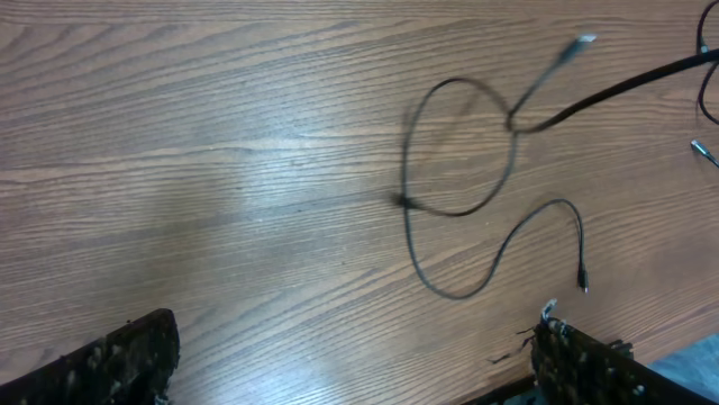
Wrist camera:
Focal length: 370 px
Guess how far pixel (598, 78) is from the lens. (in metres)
0.536 metres
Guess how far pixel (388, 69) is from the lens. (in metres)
0.428 metres
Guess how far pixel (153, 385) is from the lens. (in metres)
0.084 metres
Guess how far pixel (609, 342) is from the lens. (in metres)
0.557 metres
